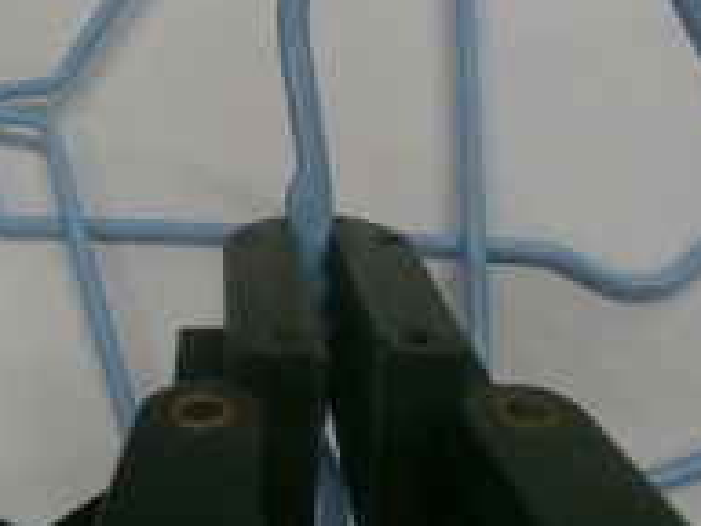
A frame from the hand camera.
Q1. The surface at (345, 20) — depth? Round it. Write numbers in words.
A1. eight inches

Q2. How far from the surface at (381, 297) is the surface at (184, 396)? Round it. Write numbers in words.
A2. one inch

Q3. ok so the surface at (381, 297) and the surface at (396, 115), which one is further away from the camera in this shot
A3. the surface at (396, 115)

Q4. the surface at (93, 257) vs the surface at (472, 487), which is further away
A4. the surface at (93, 257)

